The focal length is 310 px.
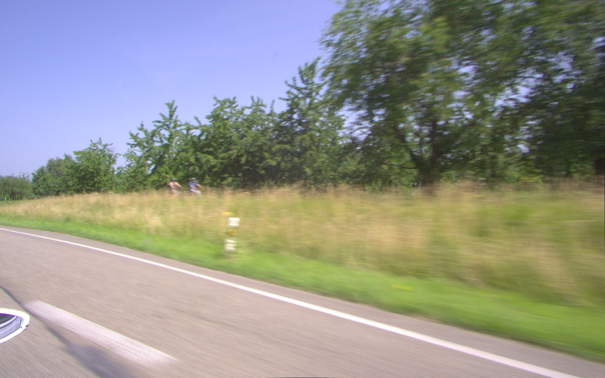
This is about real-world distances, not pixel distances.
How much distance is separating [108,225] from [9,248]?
6136 mm

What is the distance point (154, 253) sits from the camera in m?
8.03

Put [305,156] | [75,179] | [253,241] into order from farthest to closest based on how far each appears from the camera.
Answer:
[75,179]
[305,156]
[253,241]

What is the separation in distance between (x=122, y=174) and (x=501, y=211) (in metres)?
44.1

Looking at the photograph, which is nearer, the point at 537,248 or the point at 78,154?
the point at 537,248

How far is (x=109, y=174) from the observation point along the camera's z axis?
3884 centimetres

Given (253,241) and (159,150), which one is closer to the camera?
(253,241)

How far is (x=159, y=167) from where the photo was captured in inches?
1073

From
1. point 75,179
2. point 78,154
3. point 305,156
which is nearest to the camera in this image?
point 305,156

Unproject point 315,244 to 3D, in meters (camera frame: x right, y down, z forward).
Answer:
(0.32, 1.20, 7.72)

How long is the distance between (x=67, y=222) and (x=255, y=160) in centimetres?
1233

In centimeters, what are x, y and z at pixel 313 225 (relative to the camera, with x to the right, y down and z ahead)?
(27, 76, 793)

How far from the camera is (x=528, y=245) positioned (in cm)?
555

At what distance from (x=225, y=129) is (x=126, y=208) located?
9.89m

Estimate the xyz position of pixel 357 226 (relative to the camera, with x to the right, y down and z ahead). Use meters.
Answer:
(1.44, 0.79, 8.17)

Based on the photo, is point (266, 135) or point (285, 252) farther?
point (266, 135)

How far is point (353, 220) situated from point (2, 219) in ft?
73.7

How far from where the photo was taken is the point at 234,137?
25.2m

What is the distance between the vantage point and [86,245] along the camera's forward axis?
9482mm

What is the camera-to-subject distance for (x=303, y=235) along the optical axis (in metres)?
8.25

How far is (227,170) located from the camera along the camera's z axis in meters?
24.1

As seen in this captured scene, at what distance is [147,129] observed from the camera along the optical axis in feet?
83.2

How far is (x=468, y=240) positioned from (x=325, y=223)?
3.67m
